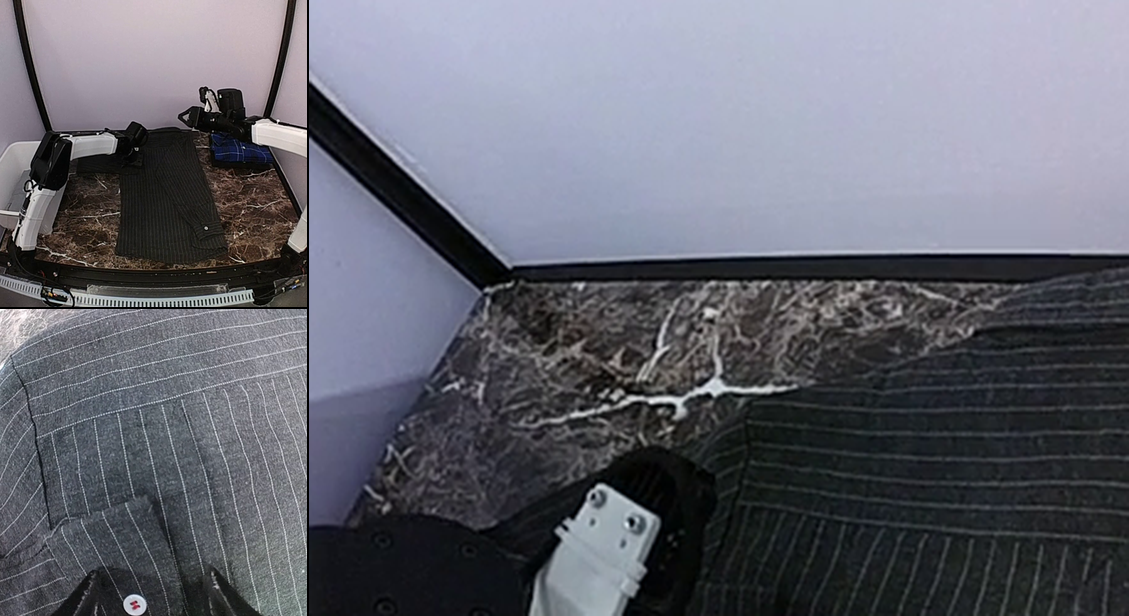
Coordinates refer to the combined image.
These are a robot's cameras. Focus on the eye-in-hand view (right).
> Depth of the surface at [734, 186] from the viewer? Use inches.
22.1
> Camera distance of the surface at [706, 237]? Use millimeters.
633
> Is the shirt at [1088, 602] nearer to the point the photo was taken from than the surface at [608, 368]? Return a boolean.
True
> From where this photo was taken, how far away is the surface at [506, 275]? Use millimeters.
841
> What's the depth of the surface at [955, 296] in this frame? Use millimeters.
461
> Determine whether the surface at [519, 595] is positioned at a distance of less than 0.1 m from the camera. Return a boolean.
False
